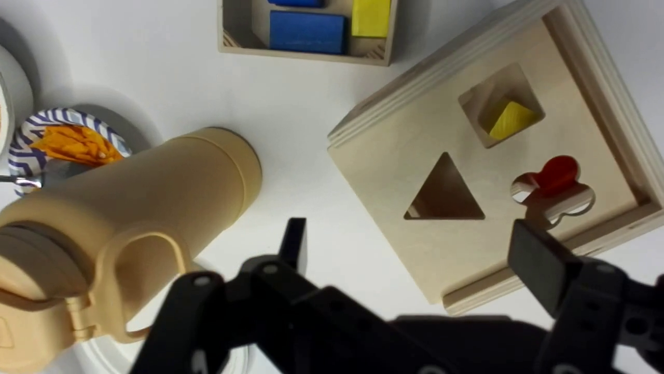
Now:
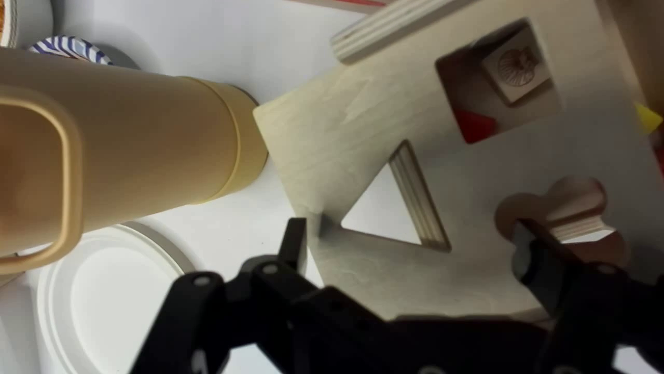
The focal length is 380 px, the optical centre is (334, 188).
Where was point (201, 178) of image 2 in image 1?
[226, 219]
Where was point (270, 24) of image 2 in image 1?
[243, 72]
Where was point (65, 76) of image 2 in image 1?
[134, 187]
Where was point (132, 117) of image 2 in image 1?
[181, 199]
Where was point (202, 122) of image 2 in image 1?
[218, 179]
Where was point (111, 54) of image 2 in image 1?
[98, 111]
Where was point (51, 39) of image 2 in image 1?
[44, 113]
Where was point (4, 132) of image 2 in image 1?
[133, 251]
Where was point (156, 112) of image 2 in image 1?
[191, 187]
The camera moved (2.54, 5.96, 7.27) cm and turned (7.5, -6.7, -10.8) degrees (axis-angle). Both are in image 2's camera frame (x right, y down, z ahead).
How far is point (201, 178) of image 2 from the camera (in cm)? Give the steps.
Same point in image 1: (226, 219)
Lens distortion: small
Corrected for the turn = (226, 219) rotated by (-7.5, 6.7, 10.8) degrees = (263, 252)
Parallax in y = 252 − 178 = 74 px
Pixels from centre = 252 − 188 = 64 px
Depth = (focal length × move down − pixels from centre × move ahead) ÷ parallax = (380 × 5.96 − 64 × 7.27) ÷ 74 = (2264.8 − 465.28) ÷ 74 = 1799.52 ÷ 74 = 24.3 cm
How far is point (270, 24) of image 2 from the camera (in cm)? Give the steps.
Same point in image 1: (243, 72)
Lens distortion: small
Corrected for the turn = (243, 72) rotated by (-7.5, 6.7, 10.8) degrees = (308, 116)
Parallax in y = 116 − 24 = 92 px
Pixels from centre = 116 − 188 = -72 px
Depth = (focal length × move down − pixels from centre × move ahead) ÷ parallax = (380 × 5.96 − (-72) × 7.27) ÷ 92 = (2264.8 − (-523.44)) ÷ 92 = 2788.24 ÷ 92 = 30.3 cm
